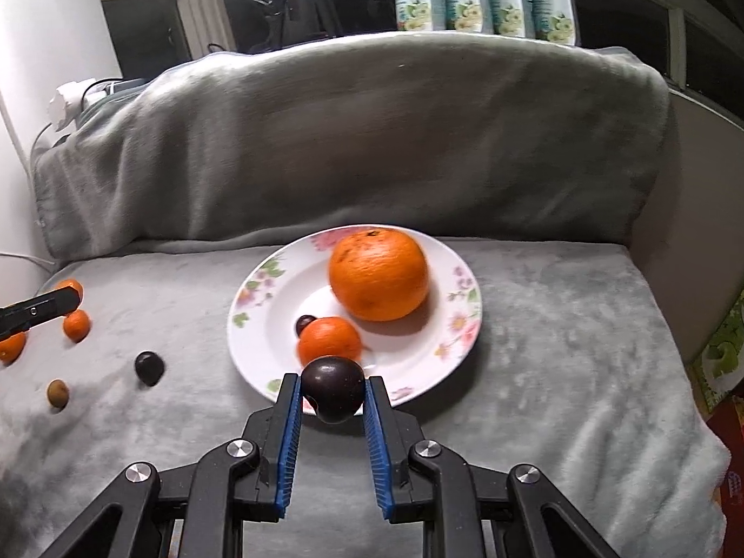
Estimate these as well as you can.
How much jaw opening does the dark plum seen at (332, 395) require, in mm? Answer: 22
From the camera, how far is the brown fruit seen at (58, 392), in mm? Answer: 234
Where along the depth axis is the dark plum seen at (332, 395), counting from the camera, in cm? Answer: 11.1
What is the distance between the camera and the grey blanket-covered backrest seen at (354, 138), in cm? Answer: 26.3
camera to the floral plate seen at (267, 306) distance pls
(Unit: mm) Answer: 257
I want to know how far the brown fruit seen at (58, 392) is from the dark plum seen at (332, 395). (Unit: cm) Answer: 29.5
